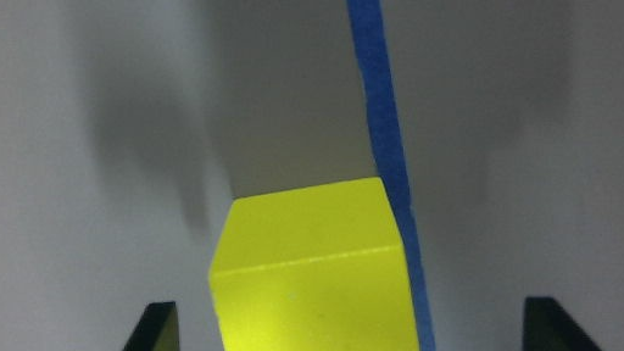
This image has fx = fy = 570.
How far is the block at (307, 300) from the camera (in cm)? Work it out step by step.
Physical size ≈ 4.9 cm
Opposite edges: (217, 314), (408, 286)
Apparent size = √((408 − 217)² + (314 − 286)²) = 193 px
Distance from the camera = focal length × physical size ÷ apparent size = 570 × 4.9 ÷ 193 = 14.5 cm
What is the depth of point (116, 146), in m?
0.184
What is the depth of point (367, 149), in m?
0.183
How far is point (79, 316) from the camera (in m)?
0.198
